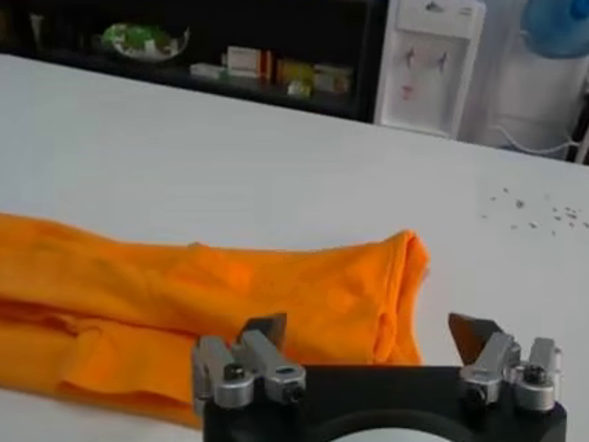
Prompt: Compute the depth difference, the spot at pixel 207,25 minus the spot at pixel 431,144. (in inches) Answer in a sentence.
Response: Along the depth axis, the spot at pixel 207,25 lies beyond the spot at pixel 431,144 by 55.0 in.

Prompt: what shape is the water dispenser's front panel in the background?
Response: it's roughly a tall rectangle.

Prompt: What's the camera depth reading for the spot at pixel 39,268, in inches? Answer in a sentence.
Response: The spot at pixel 39,268 lies at roughly 13.7 in from the camera.

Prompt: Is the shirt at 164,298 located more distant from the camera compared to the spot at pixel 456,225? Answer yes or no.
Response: No.

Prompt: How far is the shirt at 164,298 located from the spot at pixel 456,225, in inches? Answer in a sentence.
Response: The shirt at 164,298 and the spot at pixel 456,225 are 10.9 in apart.

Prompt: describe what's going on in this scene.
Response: a two-fingered gripper is held over a white table with a loosely folded piece of orange fabric on it. there are some small dark specks on the right side of the table. behind it you can see a dark shelf with small boxes and a white water dispenser.

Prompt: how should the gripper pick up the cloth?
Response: pinch a raised fold and lift gently

